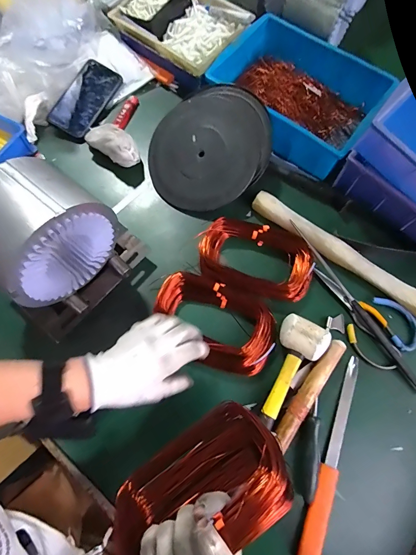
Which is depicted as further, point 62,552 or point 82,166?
point 82,166

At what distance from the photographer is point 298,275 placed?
0.486 meters

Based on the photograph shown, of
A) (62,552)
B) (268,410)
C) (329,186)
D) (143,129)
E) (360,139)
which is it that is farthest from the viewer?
(143,129)

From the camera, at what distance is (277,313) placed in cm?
51.1

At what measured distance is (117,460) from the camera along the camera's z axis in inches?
16.86

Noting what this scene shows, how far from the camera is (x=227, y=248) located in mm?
538

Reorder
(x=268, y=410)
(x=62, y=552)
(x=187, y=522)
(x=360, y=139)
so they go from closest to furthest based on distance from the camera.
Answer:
(x=187, y=522), (x=62, y=552), (x=268, y=410), (x=360, y=139)

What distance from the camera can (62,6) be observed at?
641 mm

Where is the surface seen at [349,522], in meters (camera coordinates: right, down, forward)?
(0.192, 0.333, 0.425)

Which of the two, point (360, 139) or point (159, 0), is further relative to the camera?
point (159, 0)

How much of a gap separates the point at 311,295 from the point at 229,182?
236 millimetres

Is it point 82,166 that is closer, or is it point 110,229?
point 110,229

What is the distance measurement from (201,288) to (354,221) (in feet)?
1.017

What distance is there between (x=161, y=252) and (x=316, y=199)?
0.994 feet

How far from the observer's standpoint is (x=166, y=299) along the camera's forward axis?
1.601 feet

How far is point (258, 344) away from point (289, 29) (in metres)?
0.599

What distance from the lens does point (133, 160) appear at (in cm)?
56.5

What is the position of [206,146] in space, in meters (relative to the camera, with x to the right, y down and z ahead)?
(-0.003, -0.232, 0.553)

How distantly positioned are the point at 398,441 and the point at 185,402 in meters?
0.313

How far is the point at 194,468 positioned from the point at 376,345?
339 millimetres

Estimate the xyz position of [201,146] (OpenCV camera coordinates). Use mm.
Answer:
(-12, -233, 554)

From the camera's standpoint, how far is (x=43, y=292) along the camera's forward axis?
0.391 metres

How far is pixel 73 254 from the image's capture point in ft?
1.313
